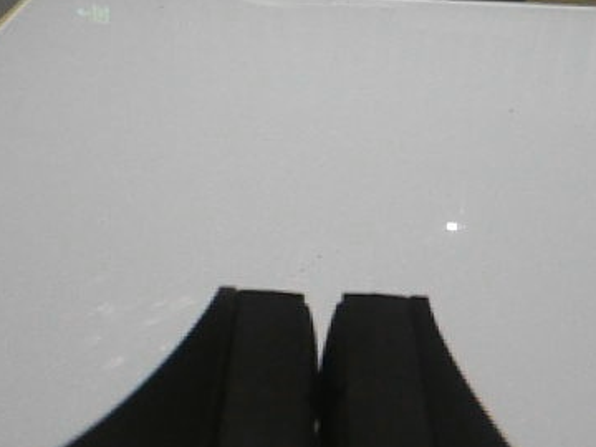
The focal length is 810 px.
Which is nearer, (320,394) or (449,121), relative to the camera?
(320,394)

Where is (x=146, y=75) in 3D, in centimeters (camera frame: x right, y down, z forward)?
(-13.2, -12.9, 70.4)

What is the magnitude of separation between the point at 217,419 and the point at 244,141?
53.5 cm

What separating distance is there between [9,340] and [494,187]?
1.072 feet

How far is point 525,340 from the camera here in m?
0.444

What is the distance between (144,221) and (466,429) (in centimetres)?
45.7

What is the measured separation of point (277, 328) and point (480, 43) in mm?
712

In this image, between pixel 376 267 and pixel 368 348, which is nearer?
pixel 368 348

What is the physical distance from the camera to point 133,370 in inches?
16.73

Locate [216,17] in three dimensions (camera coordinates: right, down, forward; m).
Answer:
(-0.083, -0.209, 0.813)

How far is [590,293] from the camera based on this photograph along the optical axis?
476 millimetres

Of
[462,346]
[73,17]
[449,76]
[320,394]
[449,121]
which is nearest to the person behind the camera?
[320,394]

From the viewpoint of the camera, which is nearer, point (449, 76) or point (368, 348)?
point (368, 348)

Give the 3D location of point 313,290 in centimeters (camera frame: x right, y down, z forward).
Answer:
(0.9, 3.9, 47.5)

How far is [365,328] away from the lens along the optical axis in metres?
0.106

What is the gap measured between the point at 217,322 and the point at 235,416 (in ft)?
0.067

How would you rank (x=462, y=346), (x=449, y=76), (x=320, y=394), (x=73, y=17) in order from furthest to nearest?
(x=73, y=17)
(x=449, y=76)
(x=462, y=346)
(x=320, y=394)

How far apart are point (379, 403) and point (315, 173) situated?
491 millimetres

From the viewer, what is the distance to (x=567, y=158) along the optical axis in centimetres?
60.0

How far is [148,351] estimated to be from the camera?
43.5cm

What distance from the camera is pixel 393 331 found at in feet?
0.346

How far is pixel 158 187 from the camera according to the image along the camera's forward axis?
0.562 metres

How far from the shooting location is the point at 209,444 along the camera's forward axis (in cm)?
8.3
